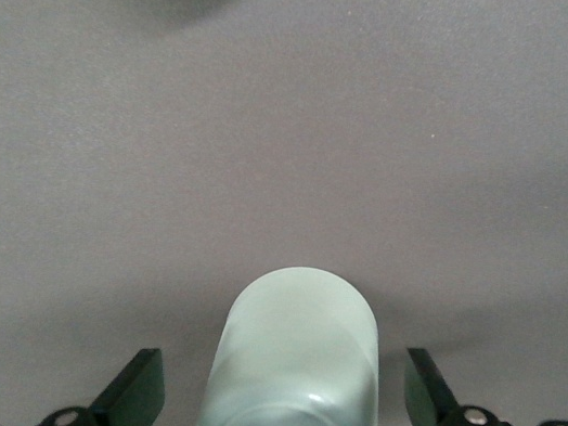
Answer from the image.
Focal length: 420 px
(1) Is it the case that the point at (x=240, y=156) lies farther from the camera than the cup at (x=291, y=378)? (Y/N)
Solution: Y
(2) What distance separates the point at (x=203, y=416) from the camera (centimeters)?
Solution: 12.7
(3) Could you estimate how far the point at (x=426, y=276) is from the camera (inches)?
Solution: 7.8
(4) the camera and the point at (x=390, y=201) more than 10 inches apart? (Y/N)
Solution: N
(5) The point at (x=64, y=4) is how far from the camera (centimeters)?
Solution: 19.0
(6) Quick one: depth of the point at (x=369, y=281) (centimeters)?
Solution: 20.0
